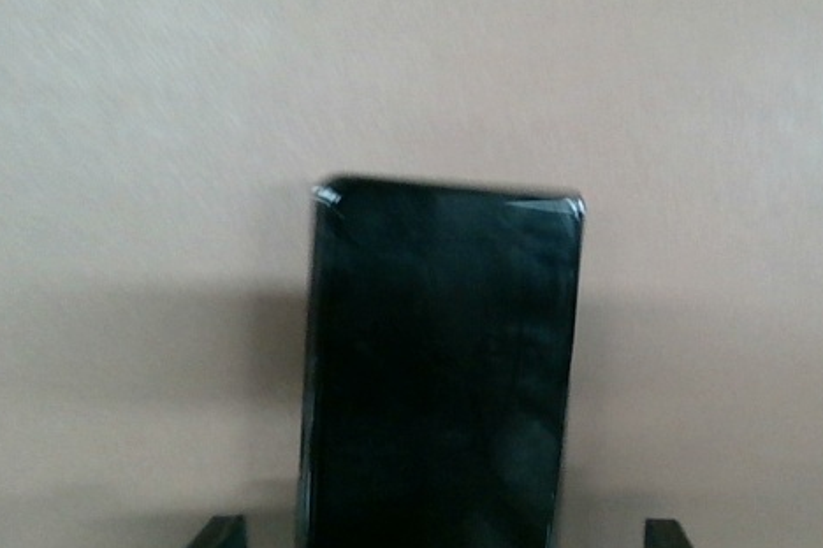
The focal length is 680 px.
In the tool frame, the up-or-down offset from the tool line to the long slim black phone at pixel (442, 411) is 3.5 cm up.
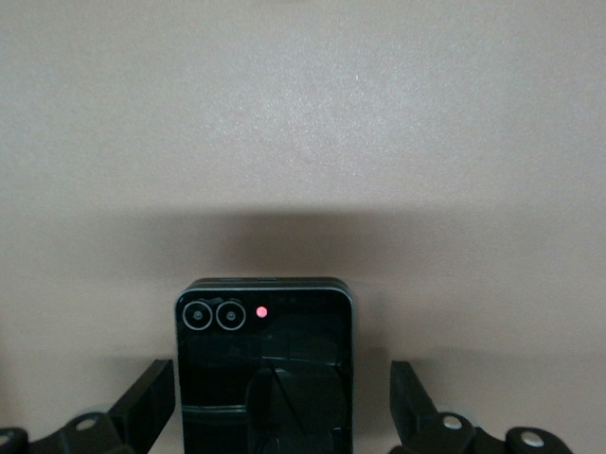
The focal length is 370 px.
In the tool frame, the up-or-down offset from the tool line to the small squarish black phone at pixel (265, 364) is 1.4 cm up.
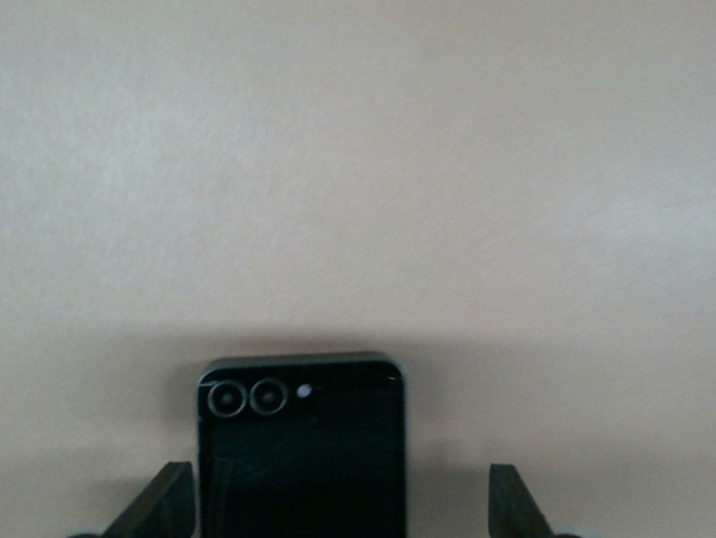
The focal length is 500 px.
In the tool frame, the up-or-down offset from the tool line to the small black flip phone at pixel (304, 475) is 0.7 cm up.
